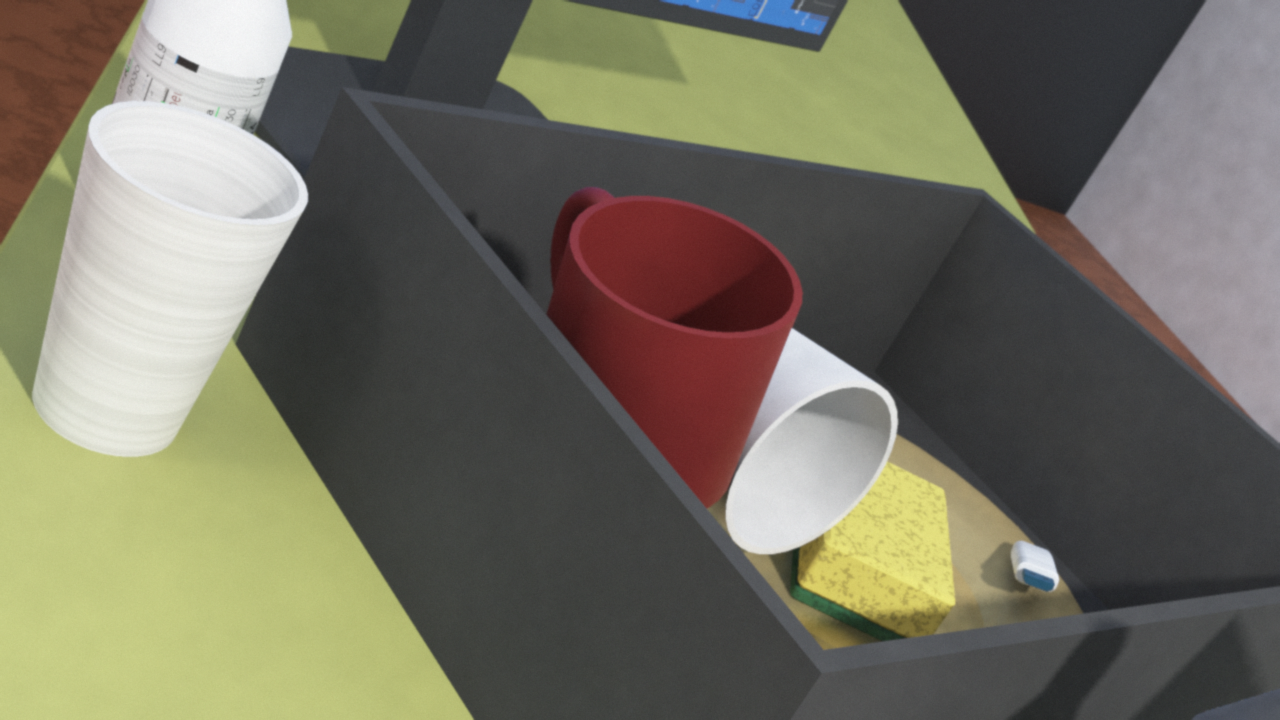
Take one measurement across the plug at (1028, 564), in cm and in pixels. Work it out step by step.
Actual size ≈ 2.1 cm
Endpoints: (1011, 558), (1057, 575)
Apparent size = sqrt((1057 - 1011)^2 + (575 - 558)^2) = 49 px
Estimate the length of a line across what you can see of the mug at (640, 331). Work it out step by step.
Actual size ≈ 7.8 cm
Endpoints: (552, 296), (769, 383)
Apparent size = sqrt((769 - 552)^2 + (383 - 296)^2) = 234 px
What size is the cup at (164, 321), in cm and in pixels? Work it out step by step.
Actual size ≈ 12.1 cm
Endpoints: (136, 455), (208, 115)
Apparent size = sqrt((208 - 136)^2 + (455 - 115)^2) = 348 px
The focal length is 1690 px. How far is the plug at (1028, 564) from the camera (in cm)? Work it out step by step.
Depth = focal length * actual size / apparent size = 1690 * 2.1 / 49 = 72.4 cm
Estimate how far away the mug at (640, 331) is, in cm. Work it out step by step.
Depth = focal length * actual size / apparent size = 1690 * 7.8 / 234 = 56.3 cm
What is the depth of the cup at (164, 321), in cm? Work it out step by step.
Depth = focal length * actual size / apparent size = 1690 * 12.1 / 348 = 58.8 cm
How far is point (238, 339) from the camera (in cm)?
67.5
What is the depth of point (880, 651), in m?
0.471
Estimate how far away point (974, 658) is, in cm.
49.9
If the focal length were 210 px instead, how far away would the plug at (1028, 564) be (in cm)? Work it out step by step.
Depth = focal length * actual size / apparent size = 210 * 2.1 / 49 = 9.0 cm
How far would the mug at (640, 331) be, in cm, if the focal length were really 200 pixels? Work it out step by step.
Depth = focal length * actual size / apparent size = 200 * 7.8 / 234 = 6.7 cm
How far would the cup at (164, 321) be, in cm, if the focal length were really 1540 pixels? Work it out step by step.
Depth = focal length * actual size / apparent size = 1540 * 12.1 / 348 = 53.5 cm
